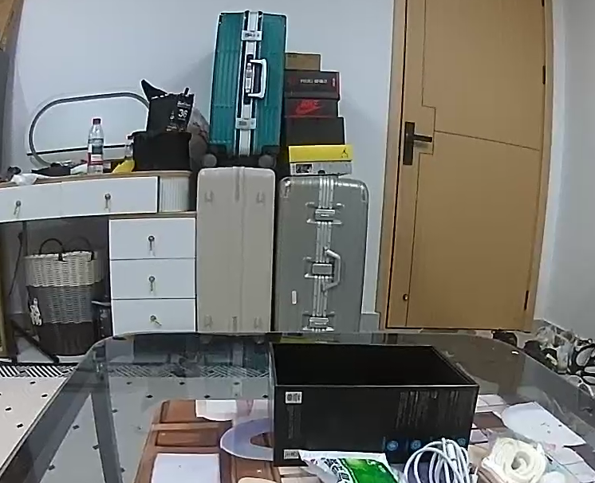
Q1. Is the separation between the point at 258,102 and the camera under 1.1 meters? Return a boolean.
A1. False

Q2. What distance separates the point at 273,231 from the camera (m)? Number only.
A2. 1.86

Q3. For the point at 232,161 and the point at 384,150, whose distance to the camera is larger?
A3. point at 384,150

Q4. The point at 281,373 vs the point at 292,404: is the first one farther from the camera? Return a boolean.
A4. True

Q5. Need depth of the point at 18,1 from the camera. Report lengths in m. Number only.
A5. 2.05

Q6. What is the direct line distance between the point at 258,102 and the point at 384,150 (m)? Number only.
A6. 0.78

